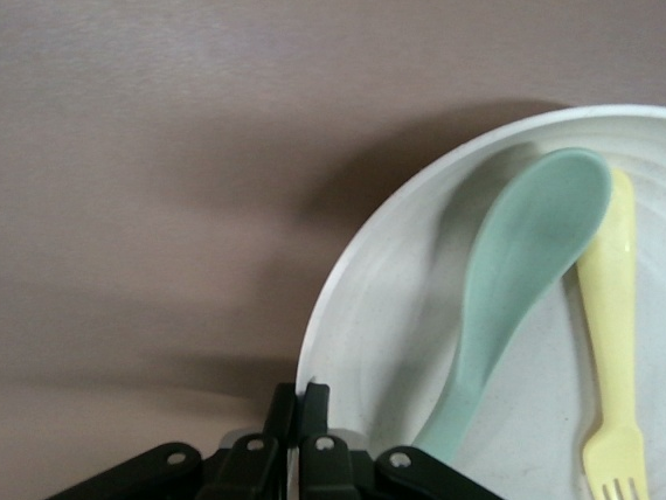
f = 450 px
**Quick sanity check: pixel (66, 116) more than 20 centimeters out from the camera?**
No

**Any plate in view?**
Yes

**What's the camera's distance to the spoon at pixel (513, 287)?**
15.2 centimeters

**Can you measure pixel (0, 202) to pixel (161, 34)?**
7.6 centimeters

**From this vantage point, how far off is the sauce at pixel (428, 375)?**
Not in the image

